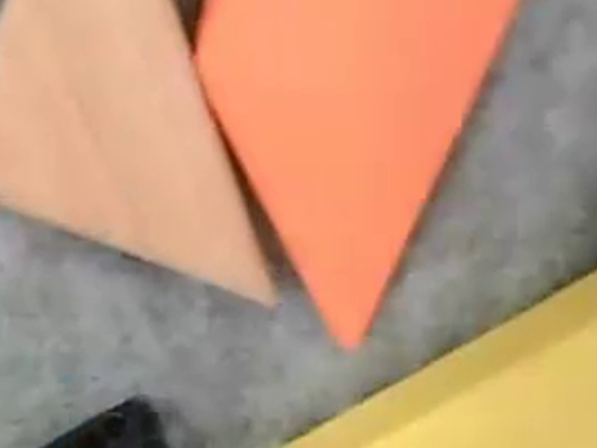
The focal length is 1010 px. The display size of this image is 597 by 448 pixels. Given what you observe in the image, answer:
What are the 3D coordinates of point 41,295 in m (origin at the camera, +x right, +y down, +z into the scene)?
(-0.030, 0.008, 0.116)

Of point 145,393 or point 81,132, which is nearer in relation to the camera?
point 81,132

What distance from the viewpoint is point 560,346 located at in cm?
13.1

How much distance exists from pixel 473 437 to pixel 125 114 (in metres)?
0.064

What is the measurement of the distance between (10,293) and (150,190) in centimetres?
2.2

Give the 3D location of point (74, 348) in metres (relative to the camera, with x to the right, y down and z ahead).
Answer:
(-0.027, 0.015, 0.120)

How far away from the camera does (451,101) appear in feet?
0.370

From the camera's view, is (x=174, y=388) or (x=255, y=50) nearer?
(x=255, y=50)

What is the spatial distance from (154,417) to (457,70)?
0.181 ft

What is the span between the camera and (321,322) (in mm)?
128

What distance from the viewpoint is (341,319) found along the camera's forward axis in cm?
12.2

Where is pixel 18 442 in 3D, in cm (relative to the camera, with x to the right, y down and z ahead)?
(-3.5, 2.7, 12.3)

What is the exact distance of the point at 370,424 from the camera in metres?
0.132

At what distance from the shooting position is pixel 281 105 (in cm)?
10.9

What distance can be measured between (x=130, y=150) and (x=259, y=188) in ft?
0.050

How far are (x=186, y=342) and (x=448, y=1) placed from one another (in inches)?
1.97

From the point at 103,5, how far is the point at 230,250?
0.101 feet

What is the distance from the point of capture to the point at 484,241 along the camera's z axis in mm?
127

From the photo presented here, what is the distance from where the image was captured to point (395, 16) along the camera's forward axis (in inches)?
4.21

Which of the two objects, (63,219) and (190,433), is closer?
(63,219)

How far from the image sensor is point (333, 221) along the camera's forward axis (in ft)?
0.379
